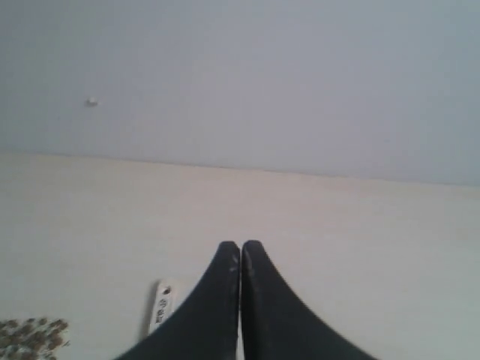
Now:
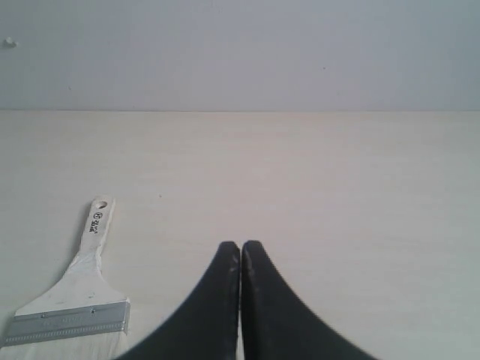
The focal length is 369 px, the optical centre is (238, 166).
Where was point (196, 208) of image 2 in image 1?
hidden
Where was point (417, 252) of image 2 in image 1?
out of view
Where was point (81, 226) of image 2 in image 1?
[148, 313]
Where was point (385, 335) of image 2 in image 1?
out of view
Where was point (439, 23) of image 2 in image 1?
out of view
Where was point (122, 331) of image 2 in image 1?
out of view
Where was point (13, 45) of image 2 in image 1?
[95, 103]
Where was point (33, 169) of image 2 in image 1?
[107, 235]
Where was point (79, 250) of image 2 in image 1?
hidden
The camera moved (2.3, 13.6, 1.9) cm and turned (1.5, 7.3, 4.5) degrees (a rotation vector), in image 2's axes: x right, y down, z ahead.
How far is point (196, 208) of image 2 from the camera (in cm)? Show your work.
Same point in image 1: hidden, so can't triangulate
Estimated depth ≈ 44.2 cm
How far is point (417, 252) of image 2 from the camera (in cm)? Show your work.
Same point in image 1: out of view, so can't triangulate
Estimated depth ≈ 38.1 cm
